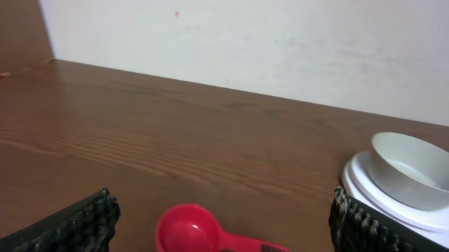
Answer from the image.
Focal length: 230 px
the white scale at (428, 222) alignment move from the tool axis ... 25 cm to the right / 15 cm down
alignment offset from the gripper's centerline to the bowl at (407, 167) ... 28 cm to the right / 14 cm down
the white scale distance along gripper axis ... 12 cm
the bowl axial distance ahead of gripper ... 21 cm
